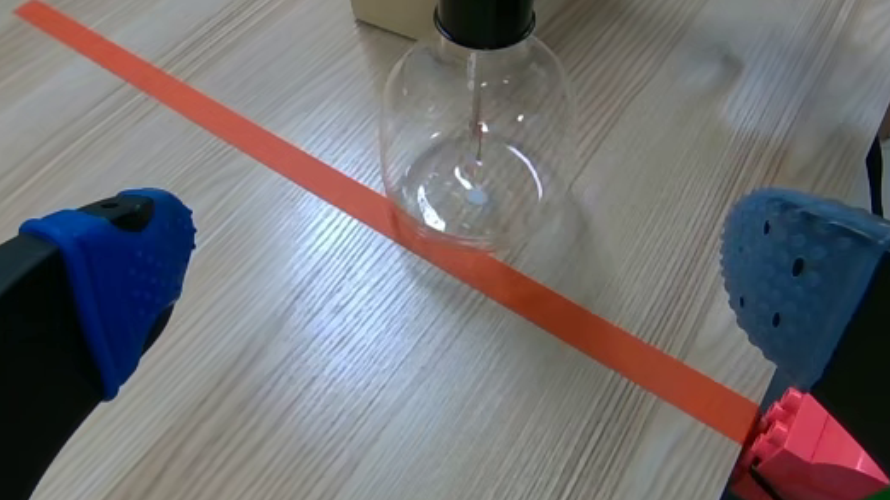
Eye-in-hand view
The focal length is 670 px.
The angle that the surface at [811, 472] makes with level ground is 86 degrees.
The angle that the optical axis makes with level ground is 58 degrees.
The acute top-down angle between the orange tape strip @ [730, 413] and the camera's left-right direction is 35 degrees.
